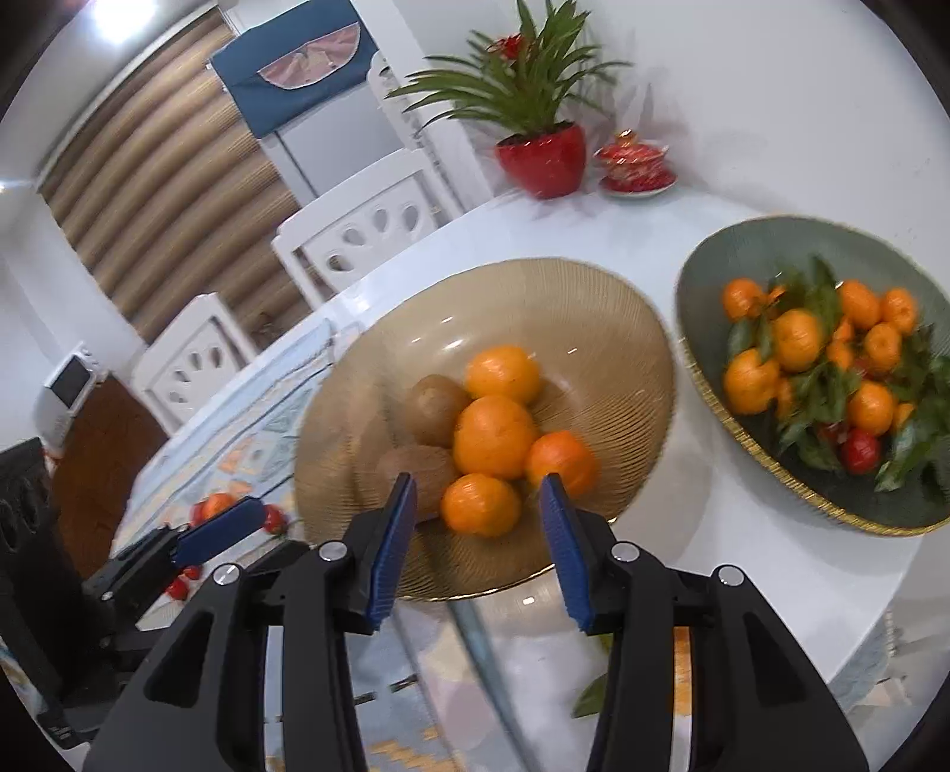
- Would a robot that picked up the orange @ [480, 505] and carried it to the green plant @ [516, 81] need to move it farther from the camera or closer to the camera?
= farther
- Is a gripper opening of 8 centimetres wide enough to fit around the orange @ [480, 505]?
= yes
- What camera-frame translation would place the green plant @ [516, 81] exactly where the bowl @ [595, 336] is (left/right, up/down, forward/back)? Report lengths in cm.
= right: 3.0 / down: 40.4 / back: 12.4
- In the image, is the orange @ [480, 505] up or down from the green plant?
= down
